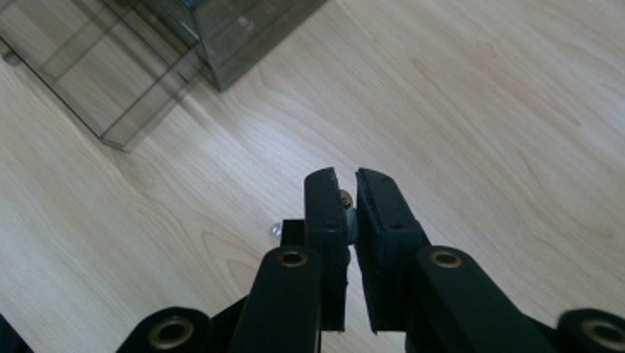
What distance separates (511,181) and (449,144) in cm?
5.7

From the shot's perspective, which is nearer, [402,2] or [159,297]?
[159,297]

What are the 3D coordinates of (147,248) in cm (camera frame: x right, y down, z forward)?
(-12.0, 5.2, 27.1)

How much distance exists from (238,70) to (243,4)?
6.8 cm

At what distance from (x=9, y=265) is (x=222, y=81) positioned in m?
0.202

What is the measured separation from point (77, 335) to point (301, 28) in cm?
28.9

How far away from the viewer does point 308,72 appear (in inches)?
12.12

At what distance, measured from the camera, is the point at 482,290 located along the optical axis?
0.198 feet

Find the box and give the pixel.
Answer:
[234, 23]

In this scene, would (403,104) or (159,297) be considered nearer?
(159,297)

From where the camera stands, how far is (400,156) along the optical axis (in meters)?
0.296

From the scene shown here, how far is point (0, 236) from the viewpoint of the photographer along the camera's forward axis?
26.7cm

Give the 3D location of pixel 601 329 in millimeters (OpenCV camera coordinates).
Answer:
(43, 23, 55)

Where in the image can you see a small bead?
(345, 200)

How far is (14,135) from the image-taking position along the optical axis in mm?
283

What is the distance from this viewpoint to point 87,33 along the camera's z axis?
30.5cm

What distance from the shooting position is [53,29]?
0.304 metres

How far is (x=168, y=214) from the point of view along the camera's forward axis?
277 millimetres
